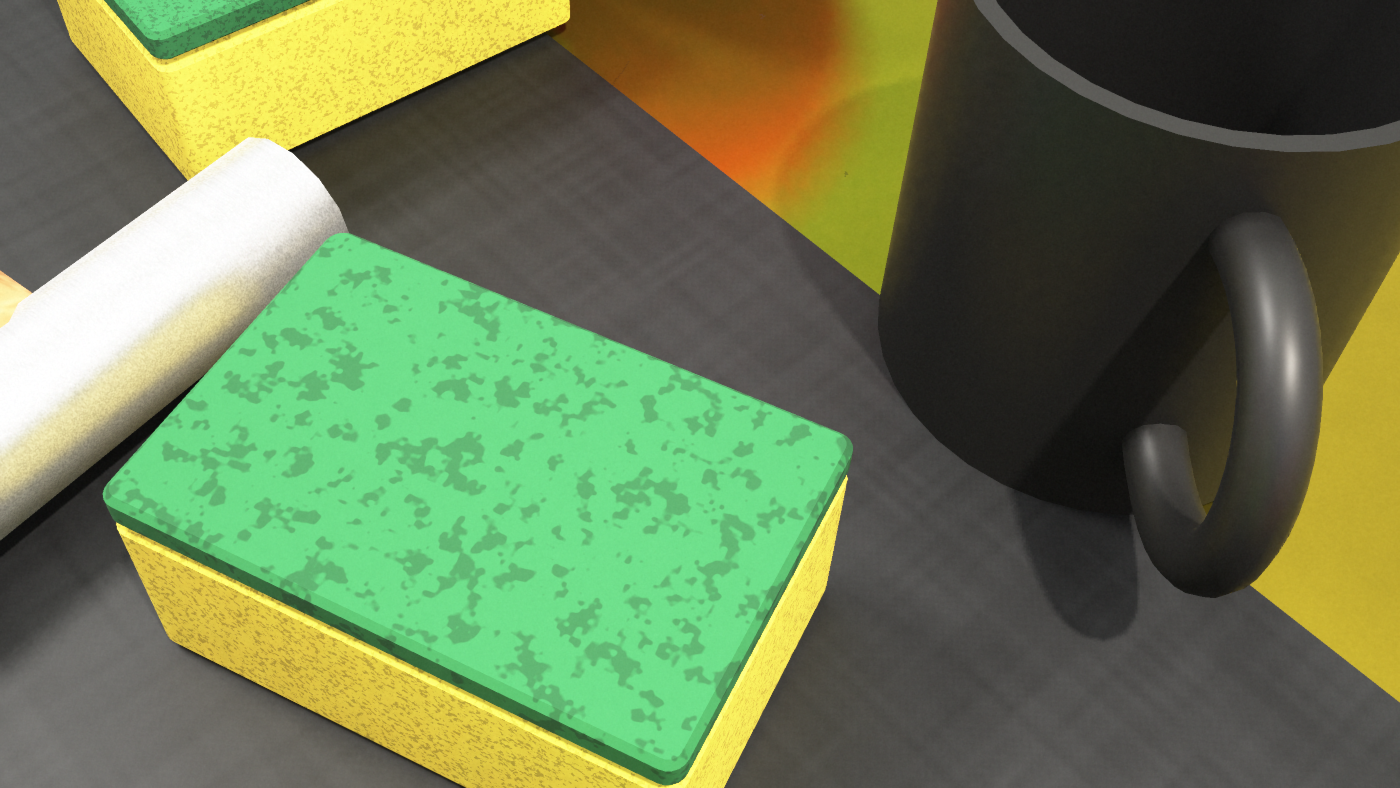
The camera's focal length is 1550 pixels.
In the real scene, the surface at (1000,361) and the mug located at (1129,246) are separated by 0.035 m, point to point.
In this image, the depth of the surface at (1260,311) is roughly 0.189 m.
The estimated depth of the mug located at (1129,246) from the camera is 0.208 m.
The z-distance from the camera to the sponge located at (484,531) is 0.201 m.
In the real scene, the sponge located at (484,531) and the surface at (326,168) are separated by 0.121 m, point to point.
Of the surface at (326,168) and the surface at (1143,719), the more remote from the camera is the surface at (326,168).
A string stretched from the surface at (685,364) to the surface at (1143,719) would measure 0.095 m.
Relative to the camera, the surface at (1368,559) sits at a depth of 0.253 m.
